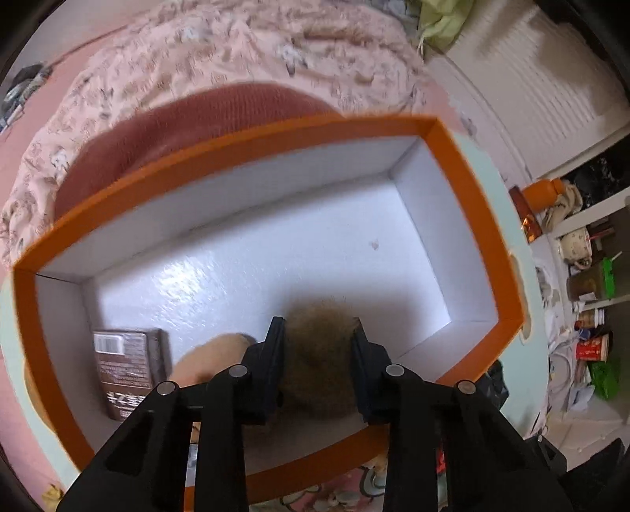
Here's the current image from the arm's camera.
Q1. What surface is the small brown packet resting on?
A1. The white bottom of an open box

Q2. Say which is more distant from the camera: the brown fluffy pompom at (x=319, y=354) or the surface at (x=341, y=232). Reply in plain English.
A2. The surface at (x=341, y=232), by depth.

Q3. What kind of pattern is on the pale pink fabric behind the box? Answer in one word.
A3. Floral

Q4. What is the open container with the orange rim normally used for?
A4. It is used for holding or storing things.

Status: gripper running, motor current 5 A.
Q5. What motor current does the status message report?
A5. The reported motor current is 5 A.

